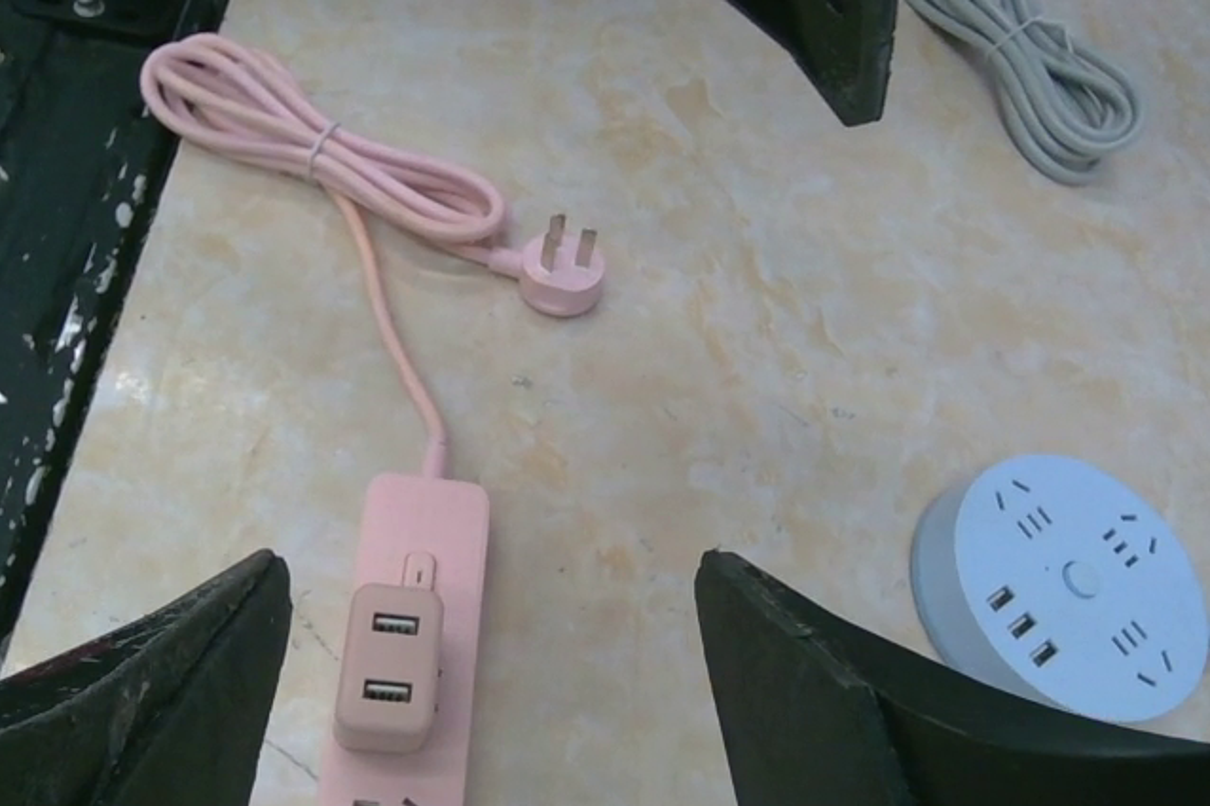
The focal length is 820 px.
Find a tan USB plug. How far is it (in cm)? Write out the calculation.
Location: (393, 624)
Edge pixels: (343, 664), (437, 673)
Size in pixels = √((437 − 343)² + (673 − 664)²) = 94 px
True size ≈ 2.5 cm
Distance from the camera = focal length × true size / size in pixels = 820 × 2.5 / 94 = 21.8 cm
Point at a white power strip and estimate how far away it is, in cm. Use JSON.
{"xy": [1053, 573], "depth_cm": 31.6}
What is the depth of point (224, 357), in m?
0.329
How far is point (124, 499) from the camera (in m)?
0.299
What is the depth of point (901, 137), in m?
0.450
